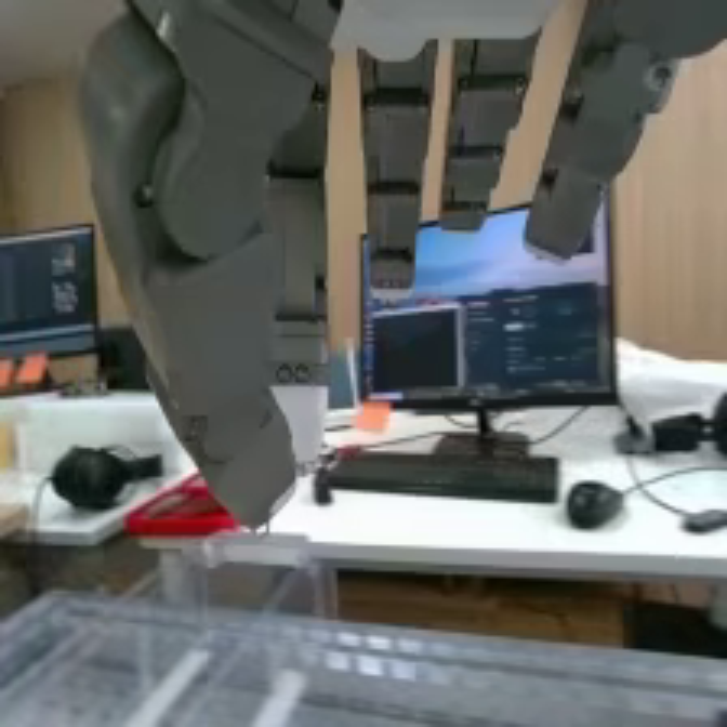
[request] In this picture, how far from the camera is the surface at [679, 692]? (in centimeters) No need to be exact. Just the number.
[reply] 27
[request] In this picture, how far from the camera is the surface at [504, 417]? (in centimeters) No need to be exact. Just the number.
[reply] 122
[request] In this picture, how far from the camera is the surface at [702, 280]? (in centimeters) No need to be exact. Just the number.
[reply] 219
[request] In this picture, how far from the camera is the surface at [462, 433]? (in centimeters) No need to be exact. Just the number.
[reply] 108
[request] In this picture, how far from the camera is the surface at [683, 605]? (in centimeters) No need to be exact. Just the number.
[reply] 90
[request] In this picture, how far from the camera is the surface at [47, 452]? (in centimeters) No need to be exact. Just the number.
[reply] 118
